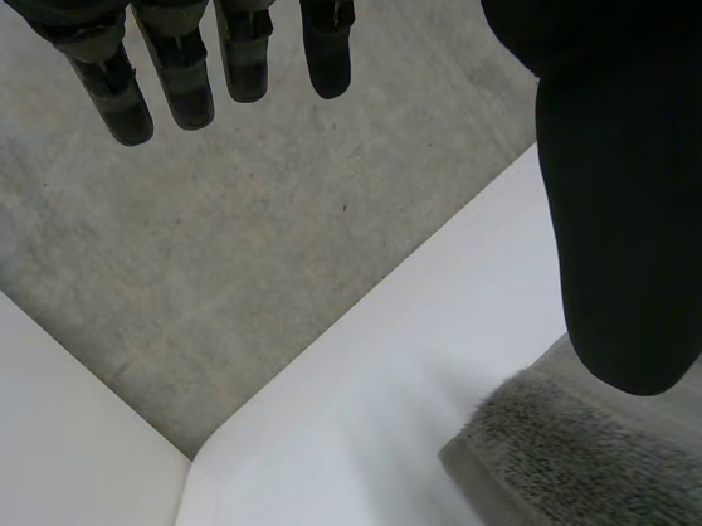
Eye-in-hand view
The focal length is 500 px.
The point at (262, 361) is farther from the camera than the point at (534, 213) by 15.0 cm.
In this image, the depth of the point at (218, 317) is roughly 60.3 cm.
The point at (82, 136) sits 54.9 cm from the camera.
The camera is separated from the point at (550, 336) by 30.3 cm.
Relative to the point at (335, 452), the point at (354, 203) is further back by 24.3 cm.
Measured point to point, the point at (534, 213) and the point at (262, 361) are 36.5 cm apart.
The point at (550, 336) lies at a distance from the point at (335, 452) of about 17.8 cm.
